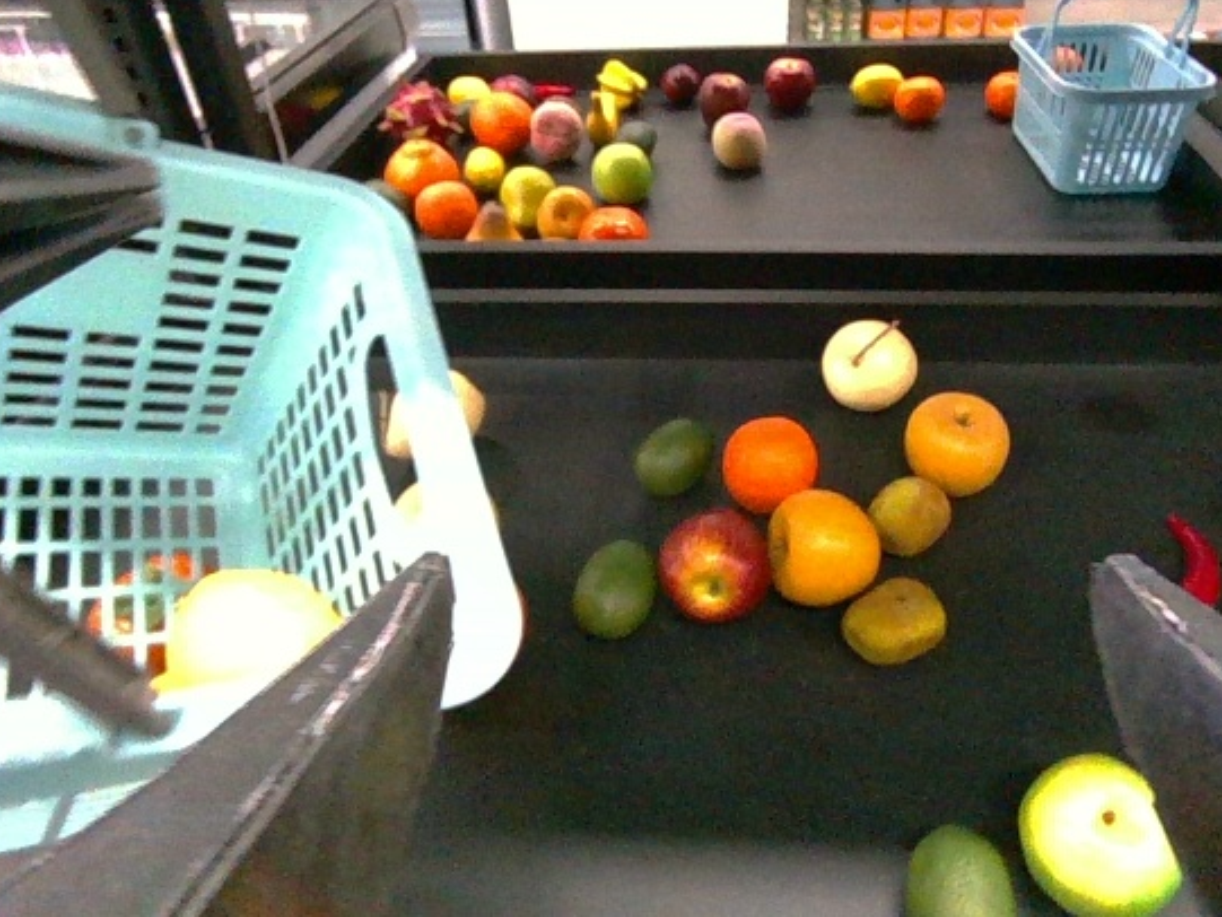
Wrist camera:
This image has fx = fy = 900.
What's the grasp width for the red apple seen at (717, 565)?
about 8.2 cm

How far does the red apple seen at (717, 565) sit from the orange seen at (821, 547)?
about 7.9 cm

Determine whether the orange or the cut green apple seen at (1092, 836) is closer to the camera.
the cut green apple

